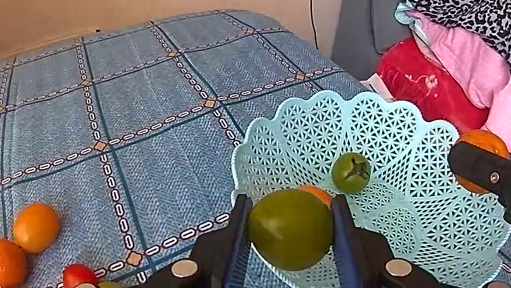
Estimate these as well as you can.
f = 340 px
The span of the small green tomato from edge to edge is 3.3 cm.
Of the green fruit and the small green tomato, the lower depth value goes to the green fruit.
